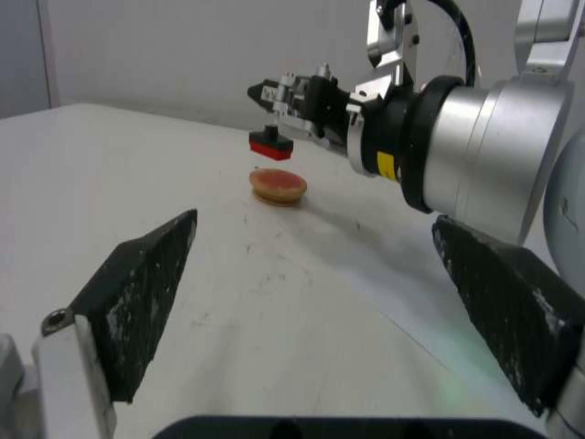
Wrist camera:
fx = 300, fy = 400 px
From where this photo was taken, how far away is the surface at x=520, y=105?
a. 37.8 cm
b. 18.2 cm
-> b.
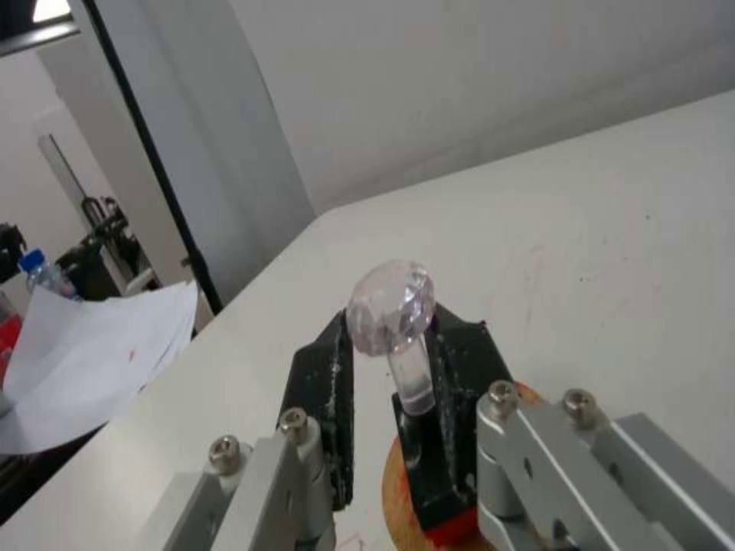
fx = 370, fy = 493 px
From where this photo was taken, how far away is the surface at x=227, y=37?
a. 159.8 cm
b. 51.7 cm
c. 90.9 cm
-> b.
